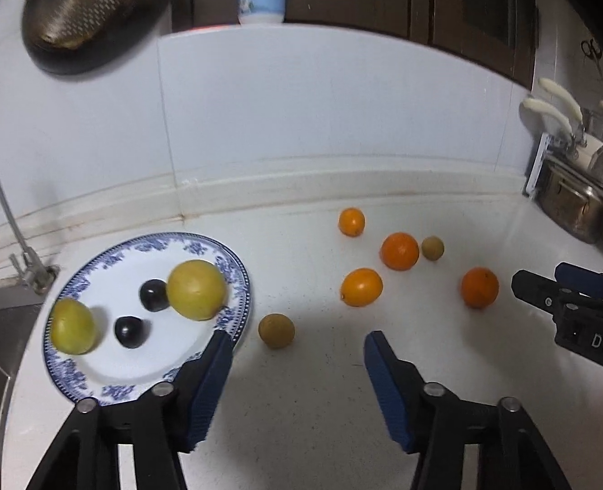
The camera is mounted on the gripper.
I need to know: is the point at (x=365, y=74) over 6.9 inches from the camera? Reply YES or NO.
=> YES
How far does the camera sit from the point at (x=401, y=82)?
=> Approx. 13.0 inches
Distance of the point at (x=392, y=142) from the lens?
=> Approx. 15.3 inches
How much deeper does the point at (x=175, y=302) sit in the image than the point at (x=351, y=433)?
=> Approx. 1.9 inches
What's the depth to the point at (x=368, y=218)?
=> Approx. 14.3 inches
How far away does the point at (x=338, y=55) sit from the point where this was shot?
=> Approx. 11.6 inches
